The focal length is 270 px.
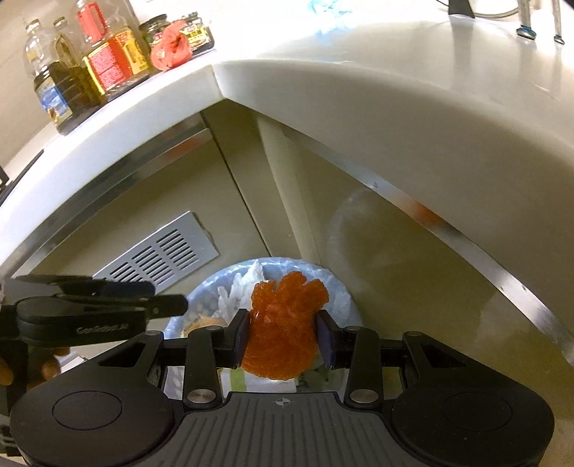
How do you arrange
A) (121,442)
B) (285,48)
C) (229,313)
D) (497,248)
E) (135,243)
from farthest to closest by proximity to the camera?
1. (229,313)
2. (135,243)
3. (285,48)
4. (497,248)
5. (121,442)

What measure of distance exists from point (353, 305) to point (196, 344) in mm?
224

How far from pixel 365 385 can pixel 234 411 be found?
3.3cm

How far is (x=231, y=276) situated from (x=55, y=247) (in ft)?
0.755

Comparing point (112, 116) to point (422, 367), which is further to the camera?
point (112, 116)

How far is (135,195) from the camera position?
0.841ft

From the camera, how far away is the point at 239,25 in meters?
0.362

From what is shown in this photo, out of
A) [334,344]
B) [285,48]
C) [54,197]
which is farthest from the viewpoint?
[54,197]

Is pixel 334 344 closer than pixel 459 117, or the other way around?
pixel 459 117

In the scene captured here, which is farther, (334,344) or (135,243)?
(135,243)

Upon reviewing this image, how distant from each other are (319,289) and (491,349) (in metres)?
0.099

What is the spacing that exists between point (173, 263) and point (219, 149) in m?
0.151

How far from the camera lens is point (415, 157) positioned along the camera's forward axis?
2.80 inches

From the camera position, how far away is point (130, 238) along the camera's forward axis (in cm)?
27.9

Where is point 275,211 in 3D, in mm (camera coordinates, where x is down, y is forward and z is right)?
(-28, 362, -15)

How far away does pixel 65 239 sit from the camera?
0.767 feet

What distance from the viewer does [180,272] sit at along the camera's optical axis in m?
0.337

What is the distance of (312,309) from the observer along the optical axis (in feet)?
0.445

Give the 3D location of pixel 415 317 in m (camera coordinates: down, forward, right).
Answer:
(0.057, 0.172, 0.089)

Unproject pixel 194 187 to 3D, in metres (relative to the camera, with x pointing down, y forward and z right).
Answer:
(-0.050, 0.288, -0.100)

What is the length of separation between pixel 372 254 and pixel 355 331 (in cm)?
10.4

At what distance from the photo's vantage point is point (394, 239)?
154mm

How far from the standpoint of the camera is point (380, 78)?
6.8 cm
